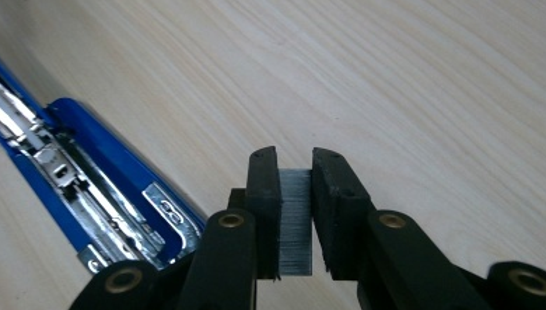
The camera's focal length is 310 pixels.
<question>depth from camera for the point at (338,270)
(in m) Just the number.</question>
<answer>0.079</answer>
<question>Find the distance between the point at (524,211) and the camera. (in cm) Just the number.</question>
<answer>16.8</answer>
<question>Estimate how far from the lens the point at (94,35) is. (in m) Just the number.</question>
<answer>0.206</answer>
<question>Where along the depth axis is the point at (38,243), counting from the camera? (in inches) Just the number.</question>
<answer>6.6</answer>
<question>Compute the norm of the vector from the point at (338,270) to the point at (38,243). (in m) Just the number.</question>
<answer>0.175</answer>
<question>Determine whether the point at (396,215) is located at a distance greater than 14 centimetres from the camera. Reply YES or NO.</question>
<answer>NO</answer>
